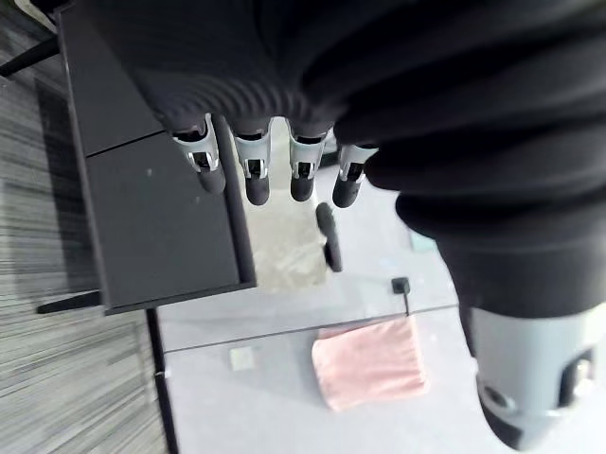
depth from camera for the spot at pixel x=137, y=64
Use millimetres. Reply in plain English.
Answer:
From the viewpoint of this photo, the spot at pixel x=137, y=64 is 71mm away.
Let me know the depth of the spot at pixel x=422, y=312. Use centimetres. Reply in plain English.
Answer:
The camera is separated from the spot at pixel x=422, y=312 by 96cm.
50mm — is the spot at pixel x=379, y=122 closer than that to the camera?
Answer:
No.
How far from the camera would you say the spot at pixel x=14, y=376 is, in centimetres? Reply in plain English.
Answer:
The camera is separated from the spot at pixel x=14, y=376 by 62cm.
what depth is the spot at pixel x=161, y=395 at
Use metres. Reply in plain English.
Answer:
The depth of the spot at pixel x=161, y=395 is 1.01m.
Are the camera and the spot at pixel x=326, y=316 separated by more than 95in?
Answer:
No.
